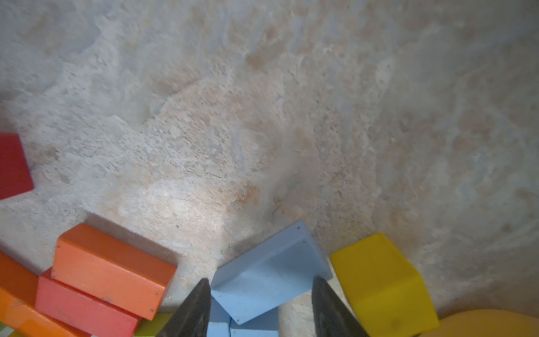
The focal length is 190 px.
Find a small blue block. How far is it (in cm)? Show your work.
Pixel: (270, 275)
Edges: (221, 305), (318, 247)
Span in the image = sqrt((318 - 221)^2 + (305 - 247)^2) = 113 px
Physical span ≈ 6.2 cm
Distance = focal length * physical span / span in the image = 190 * 6.2 / 113 = 10.4 cm
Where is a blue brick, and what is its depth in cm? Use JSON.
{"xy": [219, 318], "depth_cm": 11.4}
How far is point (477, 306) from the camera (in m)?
0.113
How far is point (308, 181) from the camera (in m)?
0.098
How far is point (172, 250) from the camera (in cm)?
11.6
